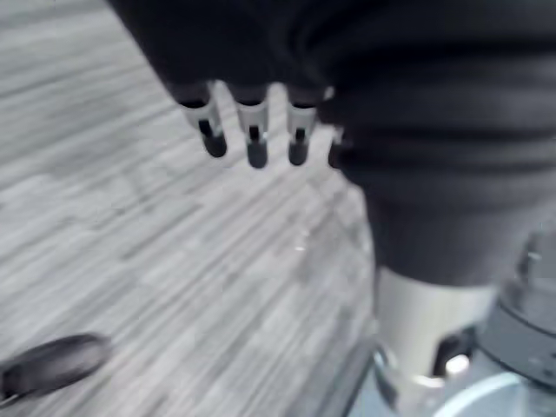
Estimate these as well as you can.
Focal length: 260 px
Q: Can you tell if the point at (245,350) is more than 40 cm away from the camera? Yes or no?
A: Yes
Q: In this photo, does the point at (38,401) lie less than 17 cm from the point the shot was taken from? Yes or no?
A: No
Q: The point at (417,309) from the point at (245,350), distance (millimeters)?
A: 510 mm
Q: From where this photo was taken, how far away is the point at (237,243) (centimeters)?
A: 55.2 cm
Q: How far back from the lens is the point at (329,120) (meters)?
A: 0.063 m
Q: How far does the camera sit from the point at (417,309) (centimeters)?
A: 6.3 cm
